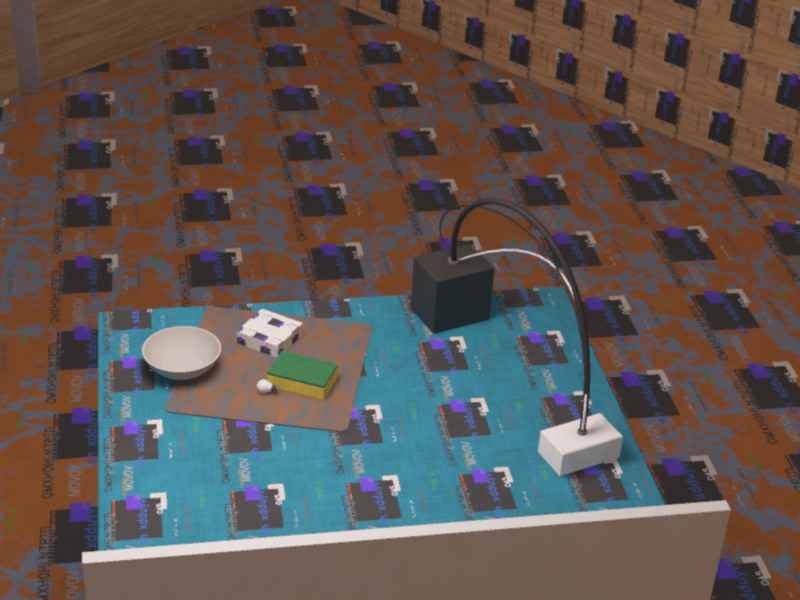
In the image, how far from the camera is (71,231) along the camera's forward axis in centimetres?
467.2

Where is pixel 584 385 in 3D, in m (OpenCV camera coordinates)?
(0.297, 0.137, 2.371)

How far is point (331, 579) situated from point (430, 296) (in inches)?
29.57

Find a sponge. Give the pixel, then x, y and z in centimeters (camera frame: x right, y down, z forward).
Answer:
(302, 374), at (-16.6, 12.7, 251.2)

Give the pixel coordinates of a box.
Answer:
(269, 333)

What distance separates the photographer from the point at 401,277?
178.77 inches

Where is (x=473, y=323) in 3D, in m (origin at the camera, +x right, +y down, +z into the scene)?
(0.135, 0.043, 2.719)

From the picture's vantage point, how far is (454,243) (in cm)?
262.1

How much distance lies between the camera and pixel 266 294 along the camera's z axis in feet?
14.528

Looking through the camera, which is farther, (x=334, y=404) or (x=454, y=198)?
(x=454, y=198)

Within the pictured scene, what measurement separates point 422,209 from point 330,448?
2.548 m

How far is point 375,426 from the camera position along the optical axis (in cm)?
245.9

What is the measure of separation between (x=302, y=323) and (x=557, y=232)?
2284mm

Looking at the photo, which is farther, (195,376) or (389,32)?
(389,32)

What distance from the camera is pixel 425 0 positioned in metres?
5.952

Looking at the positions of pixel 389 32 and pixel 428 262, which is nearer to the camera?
pixel 428 262

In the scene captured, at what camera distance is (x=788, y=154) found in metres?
5.109

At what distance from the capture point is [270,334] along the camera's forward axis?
8.567 ft

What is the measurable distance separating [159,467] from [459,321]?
25.43 inches
